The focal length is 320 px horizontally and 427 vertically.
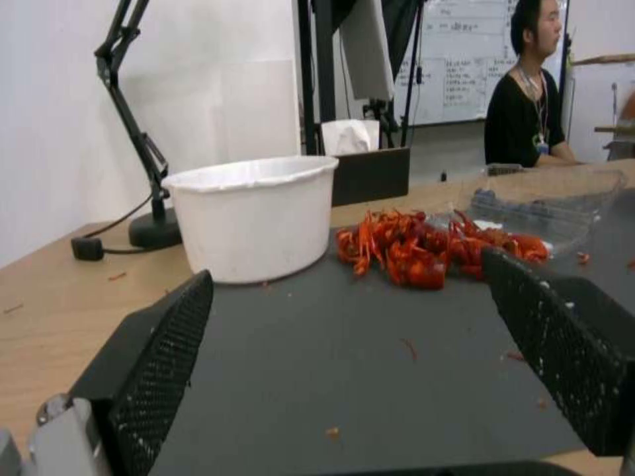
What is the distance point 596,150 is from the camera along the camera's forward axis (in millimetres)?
2614

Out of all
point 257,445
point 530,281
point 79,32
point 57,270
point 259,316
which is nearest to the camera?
point 530,281

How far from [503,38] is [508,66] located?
0.547 feet

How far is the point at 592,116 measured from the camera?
2.596 metres

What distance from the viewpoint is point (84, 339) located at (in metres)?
0.306

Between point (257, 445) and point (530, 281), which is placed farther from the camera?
point (257, 445)

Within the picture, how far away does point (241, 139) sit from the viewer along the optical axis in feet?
2.276

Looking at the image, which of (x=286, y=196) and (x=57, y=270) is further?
(x=57, y=270)

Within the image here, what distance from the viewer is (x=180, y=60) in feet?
2.223

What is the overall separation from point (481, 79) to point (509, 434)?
9.216 ft

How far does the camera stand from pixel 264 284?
36.1 centimetres

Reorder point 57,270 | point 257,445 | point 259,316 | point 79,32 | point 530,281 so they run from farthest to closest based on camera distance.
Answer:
point 79,32
point 57,270
point 259,316
point 257,445
point 530,281

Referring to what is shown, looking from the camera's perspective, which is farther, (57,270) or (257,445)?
(57,270)

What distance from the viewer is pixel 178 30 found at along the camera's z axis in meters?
0.667

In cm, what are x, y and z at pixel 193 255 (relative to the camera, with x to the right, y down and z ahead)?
(-14.3, 1.2, 37.4)

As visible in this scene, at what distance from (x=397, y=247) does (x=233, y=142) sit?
46.8 centimetres

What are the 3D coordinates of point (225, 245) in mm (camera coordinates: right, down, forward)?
(-97, 3, 344)

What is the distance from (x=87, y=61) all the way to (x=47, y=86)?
9.0 centimetres

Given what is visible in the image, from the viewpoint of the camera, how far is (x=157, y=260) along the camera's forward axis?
1.557 feet

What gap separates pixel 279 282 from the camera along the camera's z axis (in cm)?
36.6

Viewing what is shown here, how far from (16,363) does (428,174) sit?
9.458 feet

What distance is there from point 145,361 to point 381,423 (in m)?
0.144

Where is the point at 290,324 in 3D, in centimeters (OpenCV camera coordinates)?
(-2.3, 5.5, 28.6)
